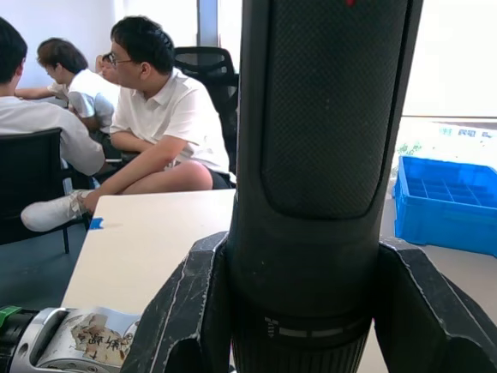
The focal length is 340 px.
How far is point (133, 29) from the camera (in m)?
1.11
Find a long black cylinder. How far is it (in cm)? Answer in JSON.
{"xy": [326, 63], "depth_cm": 5.6}
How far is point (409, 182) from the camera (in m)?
0.72
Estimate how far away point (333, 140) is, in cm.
6.1
